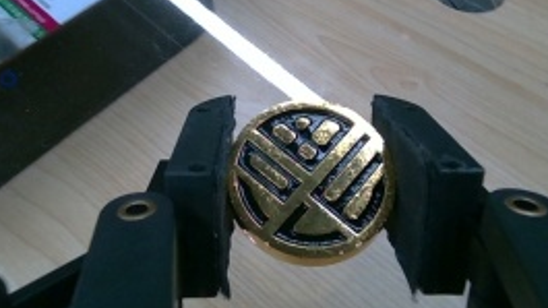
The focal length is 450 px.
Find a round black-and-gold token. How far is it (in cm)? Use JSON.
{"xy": [311, 191], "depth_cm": 8.5}
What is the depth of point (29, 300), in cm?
6.2
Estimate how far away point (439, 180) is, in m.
0.071
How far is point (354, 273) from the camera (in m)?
0.193
